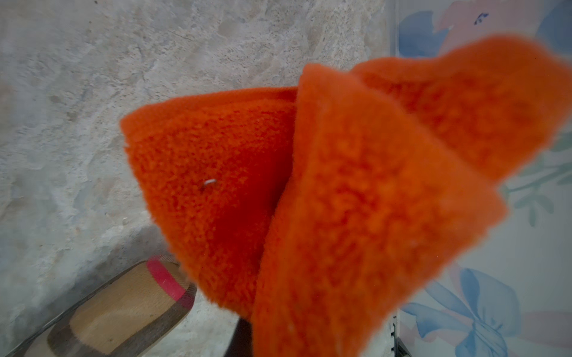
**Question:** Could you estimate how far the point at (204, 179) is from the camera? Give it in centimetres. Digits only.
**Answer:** 6.9

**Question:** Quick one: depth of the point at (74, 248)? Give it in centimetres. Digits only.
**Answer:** 15.6

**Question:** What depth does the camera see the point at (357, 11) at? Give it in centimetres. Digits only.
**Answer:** 21.0

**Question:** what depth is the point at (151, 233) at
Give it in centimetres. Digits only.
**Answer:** 17.6

